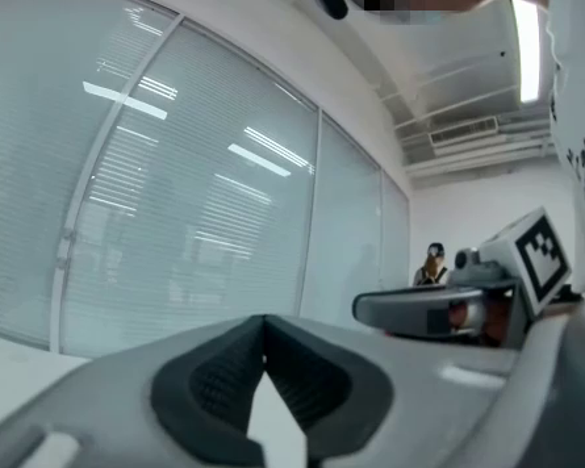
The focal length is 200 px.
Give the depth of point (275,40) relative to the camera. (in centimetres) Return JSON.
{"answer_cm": 125.7}
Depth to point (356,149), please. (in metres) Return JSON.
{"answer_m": 2.021}
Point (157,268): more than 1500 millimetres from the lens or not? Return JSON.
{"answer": false}
